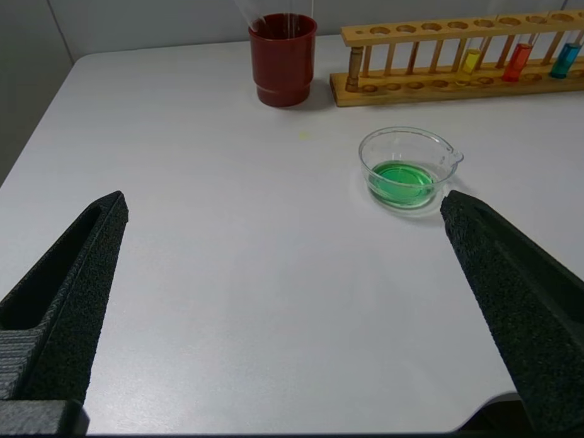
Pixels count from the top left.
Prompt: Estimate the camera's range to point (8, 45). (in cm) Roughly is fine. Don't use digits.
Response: sixty-three centimetres

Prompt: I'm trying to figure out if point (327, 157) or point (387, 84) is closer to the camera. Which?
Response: point (327, 157)

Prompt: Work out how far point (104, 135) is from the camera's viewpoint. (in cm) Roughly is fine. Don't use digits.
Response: forty-eight centimetres

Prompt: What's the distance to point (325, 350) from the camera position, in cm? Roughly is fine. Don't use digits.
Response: twenty-nine centimetres

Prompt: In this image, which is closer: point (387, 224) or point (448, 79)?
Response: point (387, 224)

